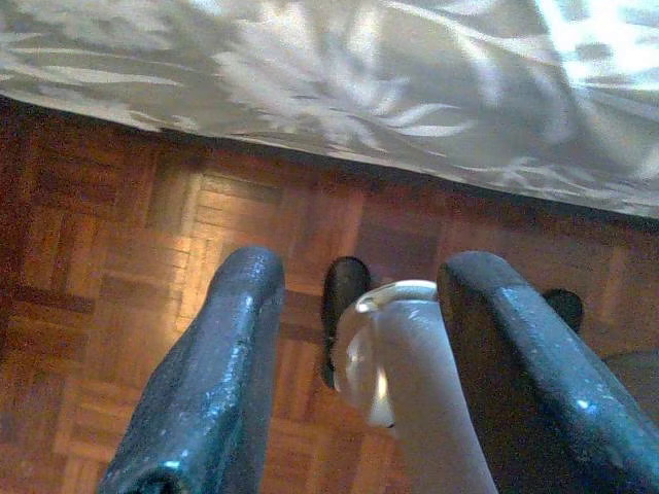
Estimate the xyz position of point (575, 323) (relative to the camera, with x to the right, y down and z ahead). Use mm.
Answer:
(398, 125, 656)

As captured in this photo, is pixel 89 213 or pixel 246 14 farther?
pixel 89 213

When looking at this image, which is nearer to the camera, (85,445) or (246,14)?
(246,14)

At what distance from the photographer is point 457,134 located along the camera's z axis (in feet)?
1.059

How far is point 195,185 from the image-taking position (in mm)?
661

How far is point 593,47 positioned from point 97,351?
0.747 meters

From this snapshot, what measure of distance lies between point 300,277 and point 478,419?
0.589 meters

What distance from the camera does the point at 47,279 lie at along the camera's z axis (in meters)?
0.677

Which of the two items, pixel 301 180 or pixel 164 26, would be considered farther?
pixel 301 180

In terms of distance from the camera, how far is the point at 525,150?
0.332 metres

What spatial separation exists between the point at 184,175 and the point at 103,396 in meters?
0.387

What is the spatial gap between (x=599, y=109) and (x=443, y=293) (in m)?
0.235

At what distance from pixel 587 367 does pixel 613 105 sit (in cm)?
26.6

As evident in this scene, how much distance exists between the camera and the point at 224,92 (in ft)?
1.060

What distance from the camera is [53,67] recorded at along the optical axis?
0.337m

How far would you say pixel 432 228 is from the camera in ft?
2.148

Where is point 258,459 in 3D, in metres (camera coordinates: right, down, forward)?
(-0.011, 0.036, 0.068)

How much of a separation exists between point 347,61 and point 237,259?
20.6cm

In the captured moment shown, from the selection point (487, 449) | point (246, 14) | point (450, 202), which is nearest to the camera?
point (487, 449)

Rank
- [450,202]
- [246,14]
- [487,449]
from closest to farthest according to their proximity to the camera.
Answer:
[487,449] < [246,14] < [450,202]

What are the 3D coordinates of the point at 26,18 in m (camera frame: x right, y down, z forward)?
(-0.203, -0.154, 0.278)

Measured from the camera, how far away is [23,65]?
34.2cm

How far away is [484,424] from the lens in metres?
0.078
